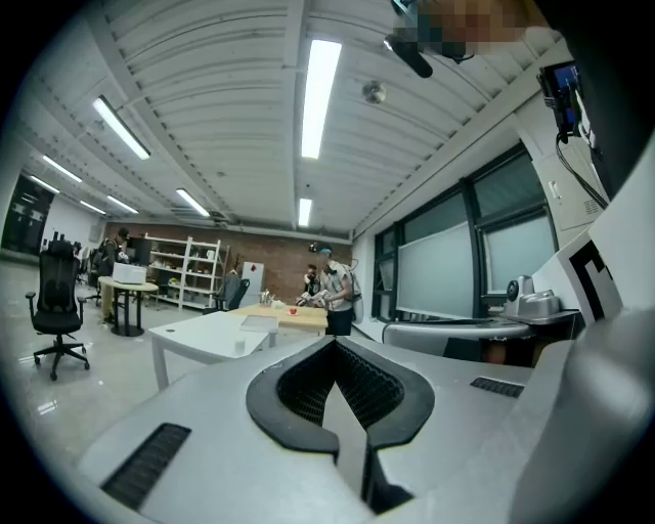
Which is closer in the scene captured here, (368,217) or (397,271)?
(397,271)

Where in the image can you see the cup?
(238,346)

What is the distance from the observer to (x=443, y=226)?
6.799 feet

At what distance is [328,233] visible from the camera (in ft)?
15.997

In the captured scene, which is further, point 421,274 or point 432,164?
point 421,274

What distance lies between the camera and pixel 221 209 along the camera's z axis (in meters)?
3.260

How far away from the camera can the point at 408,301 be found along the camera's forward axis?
8.685ft

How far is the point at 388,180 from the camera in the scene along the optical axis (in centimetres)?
229.4

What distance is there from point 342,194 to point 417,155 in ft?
4.998

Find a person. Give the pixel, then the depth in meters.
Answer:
(333,291), 1.924 meters

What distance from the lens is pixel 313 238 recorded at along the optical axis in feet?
14.988

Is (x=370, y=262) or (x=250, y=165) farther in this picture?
(x=370, y=262)

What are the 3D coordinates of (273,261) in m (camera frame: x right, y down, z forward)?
(-1.757, 0.032, 4.426)

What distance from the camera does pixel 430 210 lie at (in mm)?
2350

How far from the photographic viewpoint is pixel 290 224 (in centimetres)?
459.4

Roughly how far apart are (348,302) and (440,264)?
1.487 metres

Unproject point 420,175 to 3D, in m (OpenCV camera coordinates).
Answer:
(1.257, -1.228, 1.898)

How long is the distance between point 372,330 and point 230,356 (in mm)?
3145

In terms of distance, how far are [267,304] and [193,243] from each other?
11.326 ft
